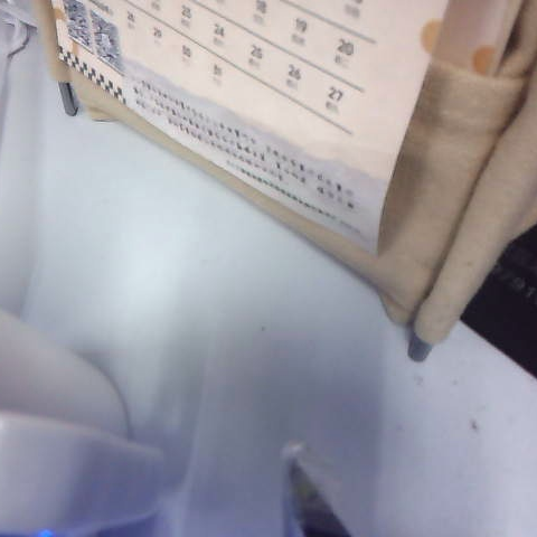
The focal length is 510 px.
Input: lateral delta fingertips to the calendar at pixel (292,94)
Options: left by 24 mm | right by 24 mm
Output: right by 24 mm
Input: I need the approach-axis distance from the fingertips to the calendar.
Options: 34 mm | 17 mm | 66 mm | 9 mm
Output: 66 mm
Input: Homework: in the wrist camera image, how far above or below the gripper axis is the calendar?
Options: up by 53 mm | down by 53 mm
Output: up by 53 mm
